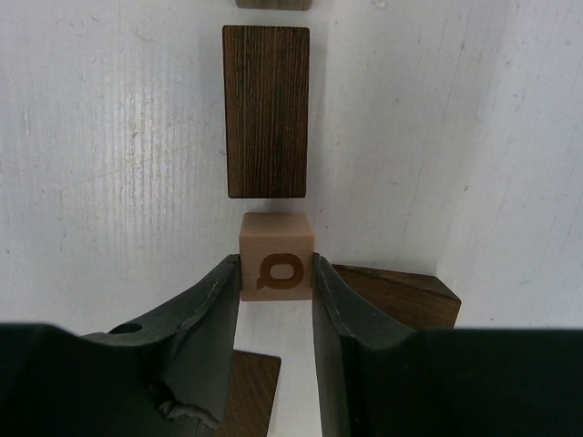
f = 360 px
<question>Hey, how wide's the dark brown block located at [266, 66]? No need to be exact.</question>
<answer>My estimate is 29 millimetres.</answer>
